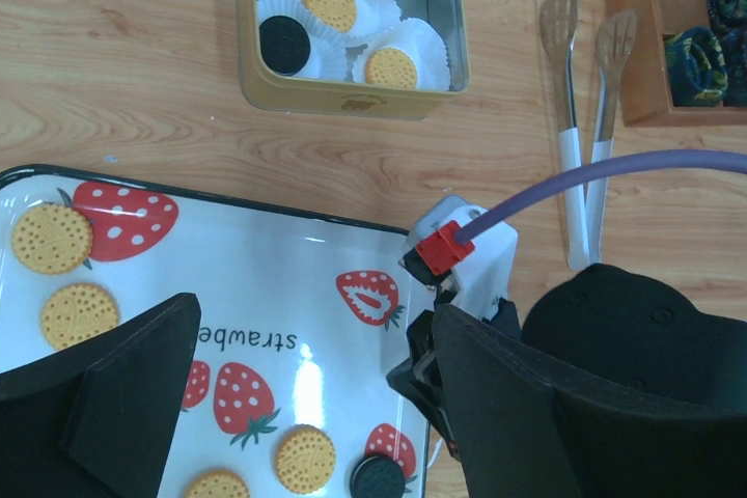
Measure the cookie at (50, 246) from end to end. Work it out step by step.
True span: about 4.9 cm
Opposite edges: (46, 274), (58, 204)
Span in the image = sqrt((58 - 46)^2 + (274 - 204)^2) = 71 px
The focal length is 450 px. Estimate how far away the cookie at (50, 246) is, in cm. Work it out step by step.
Depth = focal length * true span / span in the image = 450 * 4.9 / 71 = 31.1 cm
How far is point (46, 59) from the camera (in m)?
0.32
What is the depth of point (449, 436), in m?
0.29
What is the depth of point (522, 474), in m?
0.08
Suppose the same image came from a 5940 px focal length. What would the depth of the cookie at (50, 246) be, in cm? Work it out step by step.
Depth = focal length * true span / span in the image = 5940 * 4.9 / 71 = 409.9 cm
